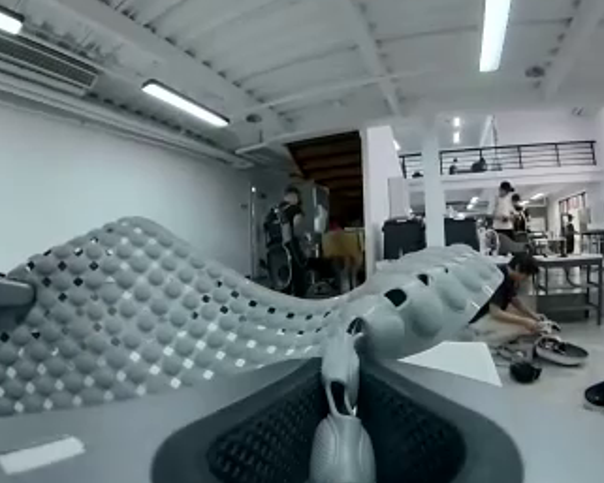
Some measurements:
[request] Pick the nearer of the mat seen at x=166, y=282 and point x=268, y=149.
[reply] mat seen at x=166, y=282
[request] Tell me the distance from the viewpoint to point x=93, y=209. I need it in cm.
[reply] 313.3
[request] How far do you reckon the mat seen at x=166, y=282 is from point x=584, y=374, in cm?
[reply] 250.1
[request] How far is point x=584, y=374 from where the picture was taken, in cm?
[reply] 134.5
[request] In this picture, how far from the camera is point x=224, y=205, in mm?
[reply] 5068
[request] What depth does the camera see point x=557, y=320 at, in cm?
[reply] 241.1
